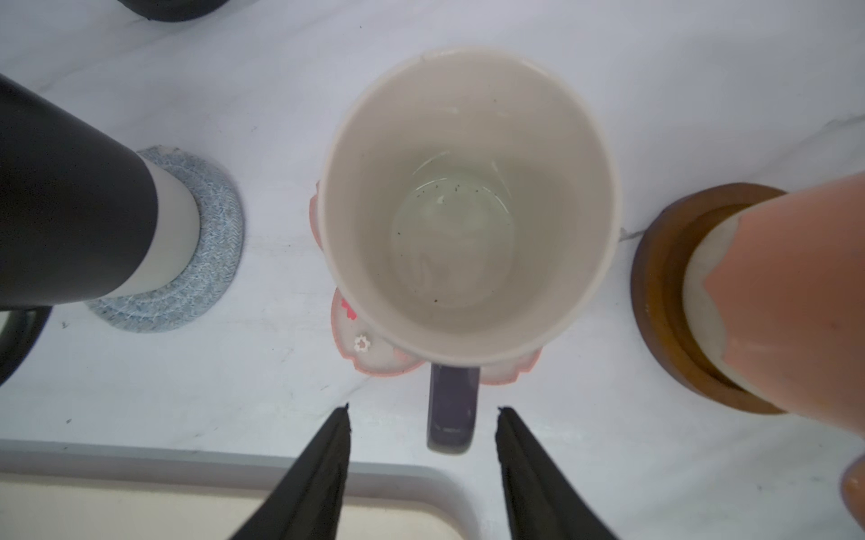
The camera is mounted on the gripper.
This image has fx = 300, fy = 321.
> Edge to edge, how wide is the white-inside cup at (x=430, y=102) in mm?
roughly 84 mm
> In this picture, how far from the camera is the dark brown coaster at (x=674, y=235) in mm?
roughly 158 mm
